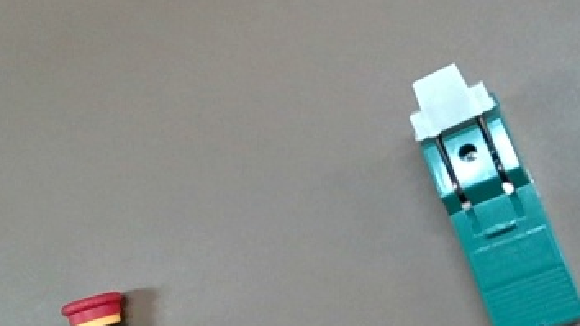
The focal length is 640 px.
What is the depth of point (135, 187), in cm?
42.9
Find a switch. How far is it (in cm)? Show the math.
Location: (498, 208)
Endpoints: (452, 221), (535, 187)
Apparent size = √((535 - 452)² + (221 - 187)²) = 90 px
Real size ≈ 4.3 cm
Depth = focal length × real size / apparent size = 640 × 4.3 / 90 = 30.6 cm
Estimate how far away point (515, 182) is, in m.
0.305
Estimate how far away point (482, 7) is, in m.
0.352
